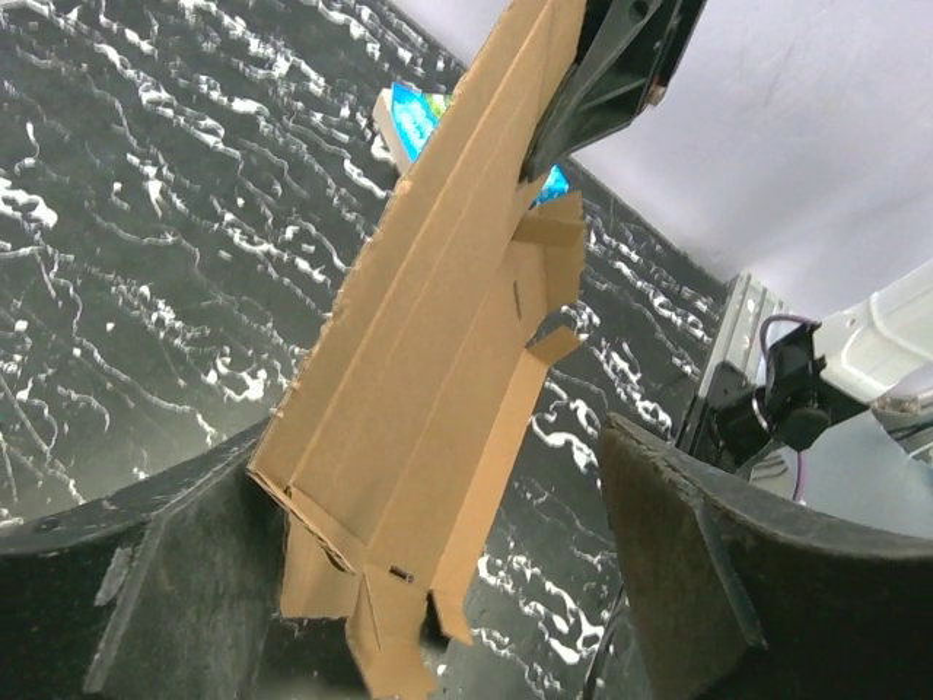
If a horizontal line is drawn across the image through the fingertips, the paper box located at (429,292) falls above it.
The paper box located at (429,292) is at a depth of 7.0 inches.
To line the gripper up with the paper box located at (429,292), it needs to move 0.3 inches left.
